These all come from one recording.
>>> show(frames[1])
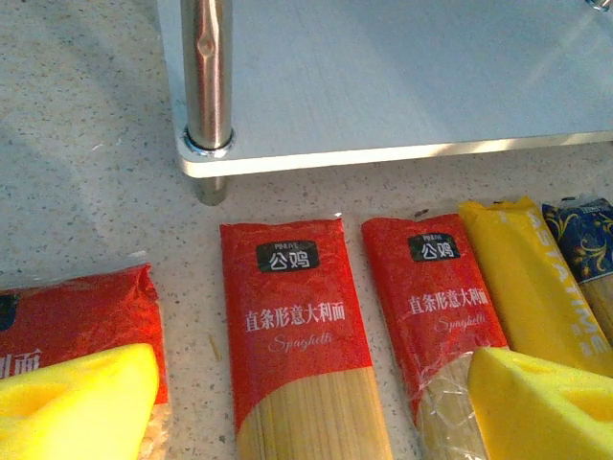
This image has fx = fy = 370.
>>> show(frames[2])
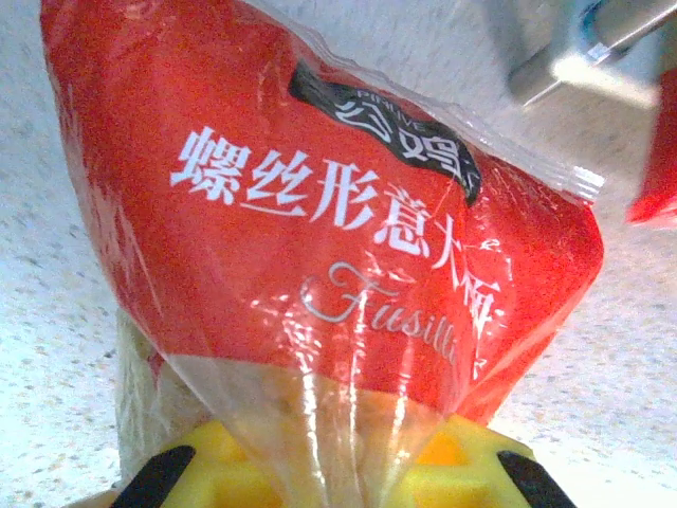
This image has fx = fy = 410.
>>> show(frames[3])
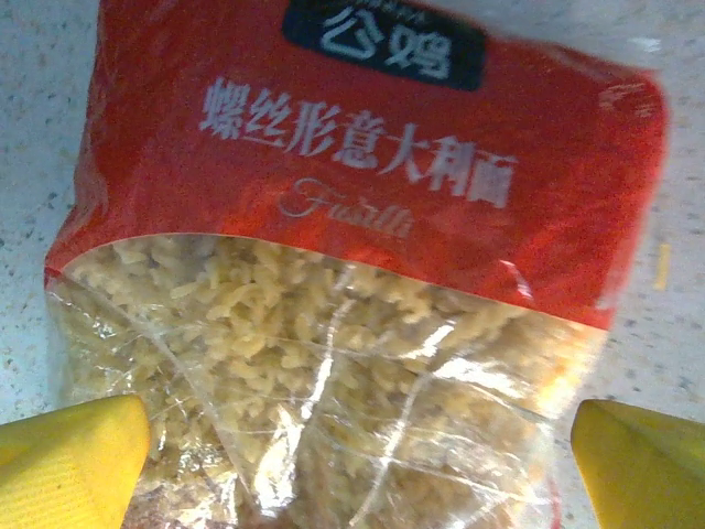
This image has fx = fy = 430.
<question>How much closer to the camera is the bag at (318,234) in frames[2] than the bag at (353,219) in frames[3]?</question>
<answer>2.8 cm</answer>
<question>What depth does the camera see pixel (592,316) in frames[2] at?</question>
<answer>~26.3 cm</answer>
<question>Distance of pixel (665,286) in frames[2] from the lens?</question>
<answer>~27.6 cm</answer>
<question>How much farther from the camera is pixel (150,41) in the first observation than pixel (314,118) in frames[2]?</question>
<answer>25.9 cm</answer>
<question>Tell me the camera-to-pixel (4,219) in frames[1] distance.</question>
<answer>~23.9 cm</answer>
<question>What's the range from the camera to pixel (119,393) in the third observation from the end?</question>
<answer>~7.7 cm</answer>
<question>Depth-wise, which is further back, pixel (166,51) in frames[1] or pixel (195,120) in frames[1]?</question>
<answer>pixel (166,51) in frames[1]</answer>
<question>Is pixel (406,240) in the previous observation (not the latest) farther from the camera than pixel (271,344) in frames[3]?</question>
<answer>no</answer>
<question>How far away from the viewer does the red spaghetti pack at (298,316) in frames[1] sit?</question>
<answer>~22.4 cm</answer>
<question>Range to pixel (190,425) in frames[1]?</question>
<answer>~21.1 cm</answer>
